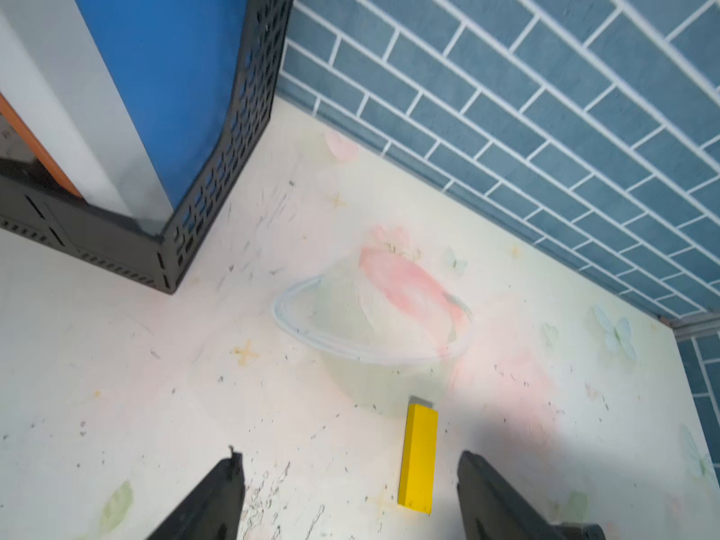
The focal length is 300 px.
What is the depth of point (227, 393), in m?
0.271
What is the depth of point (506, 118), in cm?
40.9
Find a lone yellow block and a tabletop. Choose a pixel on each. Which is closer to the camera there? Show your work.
Lone yellow block: at (418, 459), depth: about 30.3 cm
Tabletop: at (69, 373), depth: about 23.3 cm
Compare the depths: 23.3 < 30.3
Closer to the camera: tabletop
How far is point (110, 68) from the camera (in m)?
0.175
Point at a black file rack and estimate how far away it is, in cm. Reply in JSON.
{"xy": [218, 187], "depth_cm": 29.6}
